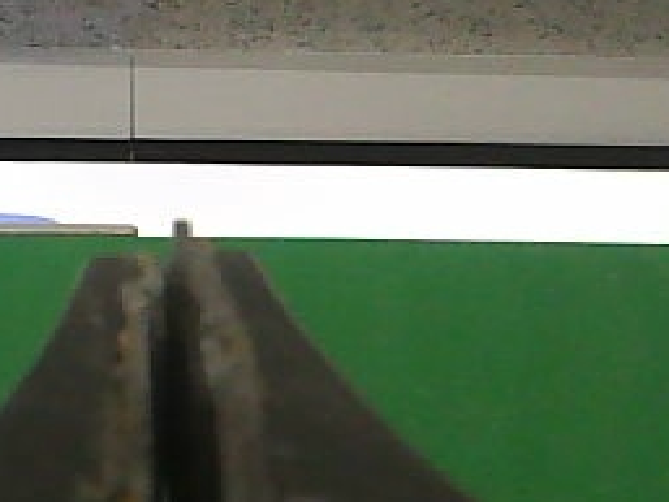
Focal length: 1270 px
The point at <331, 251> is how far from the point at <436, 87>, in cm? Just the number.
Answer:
21.1
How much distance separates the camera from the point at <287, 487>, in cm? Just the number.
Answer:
8.0
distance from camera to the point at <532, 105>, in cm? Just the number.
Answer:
60.1
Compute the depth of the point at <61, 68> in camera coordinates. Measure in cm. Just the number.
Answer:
56.8
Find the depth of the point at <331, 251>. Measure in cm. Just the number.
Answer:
39.9
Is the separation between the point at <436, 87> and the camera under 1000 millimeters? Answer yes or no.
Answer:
yes
